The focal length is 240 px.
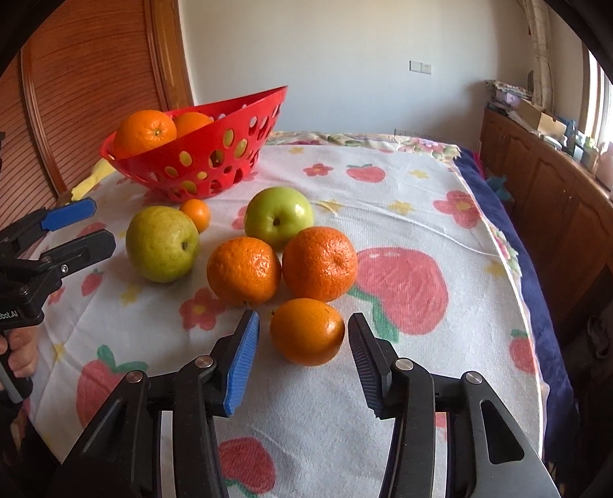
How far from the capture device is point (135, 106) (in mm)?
758

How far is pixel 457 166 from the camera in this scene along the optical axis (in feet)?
2.95

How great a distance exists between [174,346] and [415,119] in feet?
6.78

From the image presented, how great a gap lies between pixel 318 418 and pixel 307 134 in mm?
1258

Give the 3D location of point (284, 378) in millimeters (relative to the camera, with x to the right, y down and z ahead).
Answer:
(-12, 70, 118)

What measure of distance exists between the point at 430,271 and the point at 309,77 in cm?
194.9

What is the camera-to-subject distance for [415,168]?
28.7cm

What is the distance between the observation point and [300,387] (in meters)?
0.11

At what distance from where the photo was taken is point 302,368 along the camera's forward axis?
0.398 ft

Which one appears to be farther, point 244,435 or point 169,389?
point 244,435

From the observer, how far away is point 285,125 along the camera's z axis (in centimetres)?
190.1

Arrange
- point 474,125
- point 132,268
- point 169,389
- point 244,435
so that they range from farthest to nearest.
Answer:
point 474,125 > point 132,268 > point 244,435 > point 169,389

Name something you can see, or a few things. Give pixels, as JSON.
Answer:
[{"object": "tiny mandarin", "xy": [196, 215]}]

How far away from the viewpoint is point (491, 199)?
0.72m

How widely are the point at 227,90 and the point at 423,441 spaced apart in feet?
7.64

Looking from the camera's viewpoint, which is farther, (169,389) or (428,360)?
(428,360)

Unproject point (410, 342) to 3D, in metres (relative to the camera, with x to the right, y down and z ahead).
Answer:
(0.062, 0.055, 0.127)

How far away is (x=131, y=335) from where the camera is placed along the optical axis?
0.442 ft
